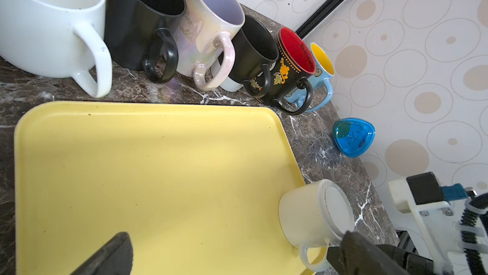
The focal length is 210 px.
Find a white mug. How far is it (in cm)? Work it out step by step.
Pixel: (315, 210)
Edge pixels: (286, 238), (352, 213)
Span in pixels = √((352 − 286)² + (238 − 213)²) = 71 px
Real span ≈ 10.5 cm
Distance from the camera = focal length × real span ÷ span in pixels = 210 × 10.5 ÷ 71 = 31.1 cm
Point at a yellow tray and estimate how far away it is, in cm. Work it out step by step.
Pixel: (176, 175)
Edge pixels: (15, 206), (277, 210)
Span in pixels = √((277 − 15)² + (210 − 206)²) = 262 px
Real span ≈ 30.1 cm
Distance from the camera = focal length × real span ÷ span in pixels = 210 × 30.1 ÷ 262 = 24.1 cm
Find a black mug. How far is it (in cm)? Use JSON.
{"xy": [155, 19], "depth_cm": 23.4}
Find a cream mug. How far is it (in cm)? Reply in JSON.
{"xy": [212, 20], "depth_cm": 26.7}
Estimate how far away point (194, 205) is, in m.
0.261
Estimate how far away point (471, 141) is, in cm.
53.8
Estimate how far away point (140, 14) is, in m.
0.227
